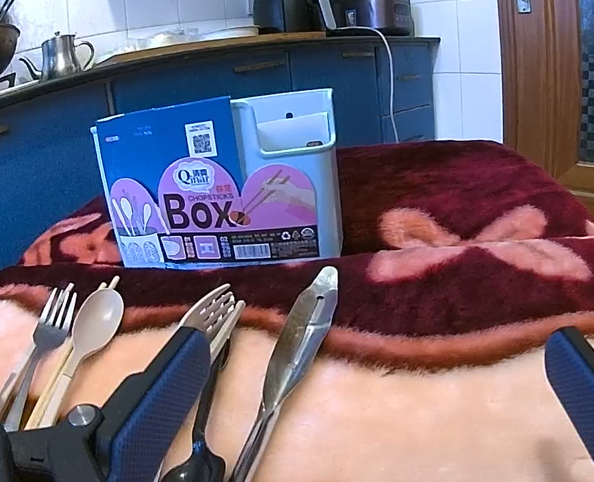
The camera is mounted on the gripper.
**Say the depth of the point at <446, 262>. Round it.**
About 0.24 metres.

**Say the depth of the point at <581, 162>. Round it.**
About 1.17 metres.

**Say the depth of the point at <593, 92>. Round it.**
About 1.04 metres.

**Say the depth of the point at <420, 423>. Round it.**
About 0.14 metres.

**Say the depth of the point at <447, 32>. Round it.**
About 1.34 metres.

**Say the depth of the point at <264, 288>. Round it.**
About 0.26 metres.

